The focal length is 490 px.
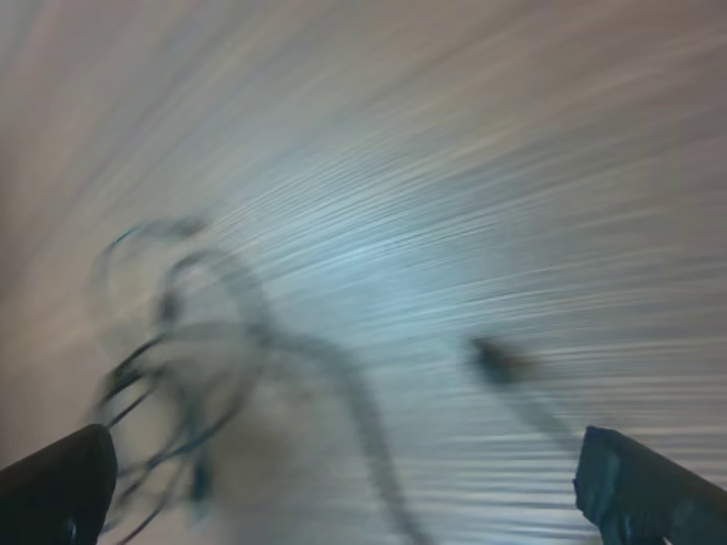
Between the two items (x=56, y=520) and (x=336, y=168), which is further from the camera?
(x=336, y=168)

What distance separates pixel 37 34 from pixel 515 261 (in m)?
0.610

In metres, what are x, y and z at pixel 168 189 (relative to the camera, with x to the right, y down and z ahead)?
(-0.152, -0.064, 0.379)

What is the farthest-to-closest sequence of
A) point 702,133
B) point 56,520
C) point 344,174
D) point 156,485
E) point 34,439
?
1. point 34,439
2. point 156,485
3. point 344,174
4. point 702,133
5. point 56,520

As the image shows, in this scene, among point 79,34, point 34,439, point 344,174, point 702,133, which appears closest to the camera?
point 702,133

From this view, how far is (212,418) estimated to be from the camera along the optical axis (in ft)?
1.173

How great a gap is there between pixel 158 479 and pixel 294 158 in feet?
1.009

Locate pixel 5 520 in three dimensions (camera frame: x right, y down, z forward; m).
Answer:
(-0.048, 0.033, 0.064)

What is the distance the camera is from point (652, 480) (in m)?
0.075

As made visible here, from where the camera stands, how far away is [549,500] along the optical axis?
0.204 m

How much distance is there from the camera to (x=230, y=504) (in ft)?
1.145

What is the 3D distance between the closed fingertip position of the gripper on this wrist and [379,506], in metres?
0.190

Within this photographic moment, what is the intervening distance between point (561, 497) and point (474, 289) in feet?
0.301

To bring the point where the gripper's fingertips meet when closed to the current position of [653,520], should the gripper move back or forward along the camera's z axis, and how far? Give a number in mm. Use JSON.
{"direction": "back", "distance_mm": 19}

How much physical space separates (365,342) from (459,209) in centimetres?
8.7

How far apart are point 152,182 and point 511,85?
302 millimetres

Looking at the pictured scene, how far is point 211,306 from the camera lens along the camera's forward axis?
351 mm

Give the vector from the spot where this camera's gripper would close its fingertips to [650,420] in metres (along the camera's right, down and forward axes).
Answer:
(0.106, 0.019, 0.084)

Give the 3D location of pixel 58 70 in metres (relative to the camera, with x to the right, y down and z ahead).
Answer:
(-0.323, -0.214, 0.508)

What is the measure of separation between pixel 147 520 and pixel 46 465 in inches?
17.02

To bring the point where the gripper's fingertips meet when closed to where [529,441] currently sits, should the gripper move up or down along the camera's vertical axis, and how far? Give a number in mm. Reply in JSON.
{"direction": "down", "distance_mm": 37}

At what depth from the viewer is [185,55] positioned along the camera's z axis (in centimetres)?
35.6

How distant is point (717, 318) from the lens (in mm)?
165

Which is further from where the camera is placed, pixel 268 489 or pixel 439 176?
pixel 268 489

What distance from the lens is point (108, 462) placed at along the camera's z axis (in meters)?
0.092

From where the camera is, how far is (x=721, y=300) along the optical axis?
0.164m

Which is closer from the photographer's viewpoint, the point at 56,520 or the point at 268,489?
the point at 56,520
